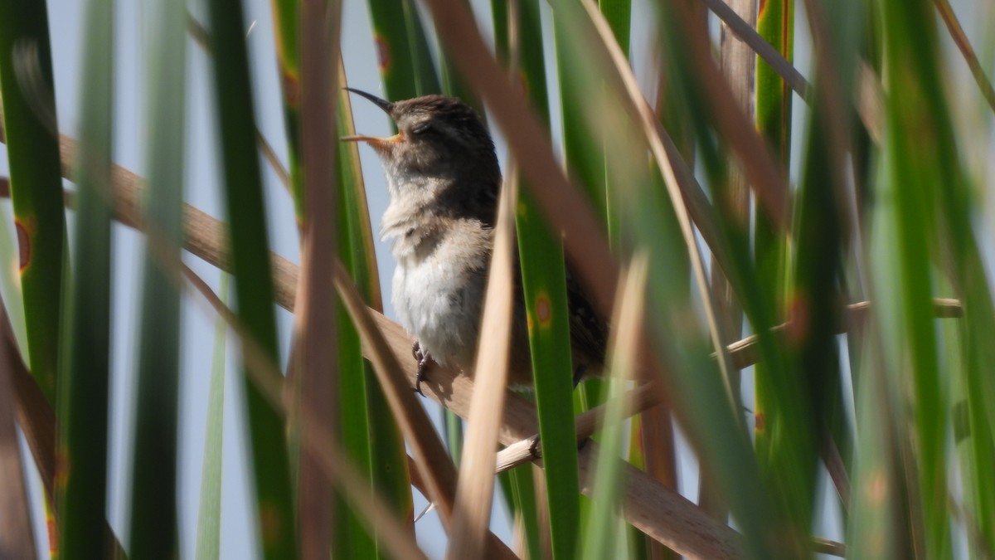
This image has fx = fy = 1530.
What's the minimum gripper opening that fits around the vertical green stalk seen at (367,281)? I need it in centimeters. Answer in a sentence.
The vertical green stalk seen at (367,281) is roughly 0.9 centimeters across.

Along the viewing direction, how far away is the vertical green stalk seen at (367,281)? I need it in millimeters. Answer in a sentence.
In this image, the depth of the vertical green stalk seen at (367,281) is roughly 350 millimeters.

